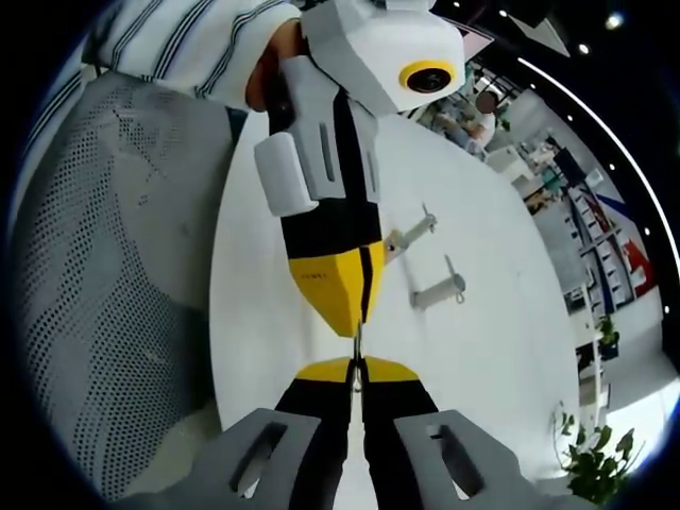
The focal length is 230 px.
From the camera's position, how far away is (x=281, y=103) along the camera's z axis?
0.067m

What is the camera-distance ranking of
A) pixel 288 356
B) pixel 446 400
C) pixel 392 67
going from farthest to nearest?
pixel 446 400 → pixel 288 356 → pixel 392 67

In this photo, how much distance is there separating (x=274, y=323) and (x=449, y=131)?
2.354m

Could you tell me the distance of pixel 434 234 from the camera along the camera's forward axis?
1.051 feet

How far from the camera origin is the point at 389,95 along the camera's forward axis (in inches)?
3.61

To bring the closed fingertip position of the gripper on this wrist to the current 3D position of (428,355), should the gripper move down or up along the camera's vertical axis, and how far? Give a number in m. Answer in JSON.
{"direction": "down", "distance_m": 0.044}

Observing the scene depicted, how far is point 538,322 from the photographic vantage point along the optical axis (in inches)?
15.63

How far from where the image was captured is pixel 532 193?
279.3 cm

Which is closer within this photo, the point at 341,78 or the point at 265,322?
the point at 341,78

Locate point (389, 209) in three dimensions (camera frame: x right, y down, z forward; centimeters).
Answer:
(5.1, -6.6, 29.7)

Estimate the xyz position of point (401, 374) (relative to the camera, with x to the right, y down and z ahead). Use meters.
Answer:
(0.020, 0.048, 0.083)

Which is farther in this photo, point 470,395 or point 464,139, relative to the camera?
point 464,139

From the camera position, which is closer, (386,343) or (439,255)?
(386,343)

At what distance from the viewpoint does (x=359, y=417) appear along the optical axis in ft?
0.523

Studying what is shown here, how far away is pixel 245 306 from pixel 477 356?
28.9 cm

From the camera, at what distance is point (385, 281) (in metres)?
0.239

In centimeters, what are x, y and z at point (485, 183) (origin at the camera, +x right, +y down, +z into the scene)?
(42.4, -24.1, 59.8)

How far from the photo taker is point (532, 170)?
112.99 inches

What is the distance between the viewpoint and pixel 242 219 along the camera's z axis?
196mm

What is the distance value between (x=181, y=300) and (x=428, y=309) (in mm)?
256

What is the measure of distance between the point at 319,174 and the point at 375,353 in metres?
0.172

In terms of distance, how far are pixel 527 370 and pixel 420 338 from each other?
31.3cm

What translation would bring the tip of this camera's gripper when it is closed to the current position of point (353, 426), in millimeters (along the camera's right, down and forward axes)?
(-3, 82, 27)

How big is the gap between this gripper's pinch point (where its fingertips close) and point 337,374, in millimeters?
45

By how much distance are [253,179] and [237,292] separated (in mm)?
130

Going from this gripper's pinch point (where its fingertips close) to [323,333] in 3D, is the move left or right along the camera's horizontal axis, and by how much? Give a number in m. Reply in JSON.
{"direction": "left", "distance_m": 0.028}

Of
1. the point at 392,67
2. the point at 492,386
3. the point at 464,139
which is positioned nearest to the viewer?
the point at 392,67
